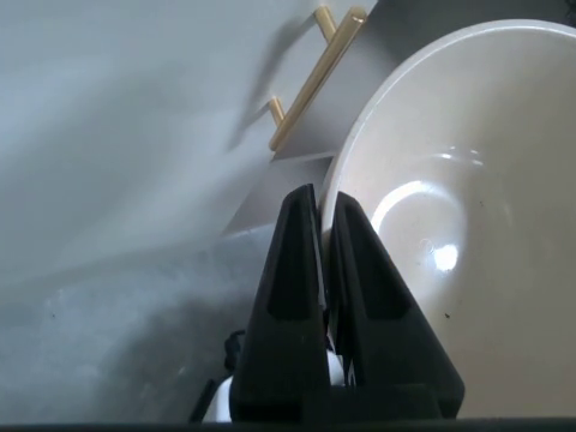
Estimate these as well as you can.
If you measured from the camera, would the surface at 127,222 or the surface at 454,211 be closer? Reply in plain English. The surface at 454,211, it seems.
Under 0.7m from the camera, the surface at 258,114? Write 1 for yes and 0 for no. 1
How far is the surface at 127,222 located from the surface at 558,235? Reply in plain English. Roughly 0.401m.
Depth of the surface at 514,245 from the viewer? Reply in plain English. About 0.182m from the camera.
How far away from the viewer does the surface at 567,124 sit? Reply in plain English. The camera is 0.158m from the surface at 567,124.
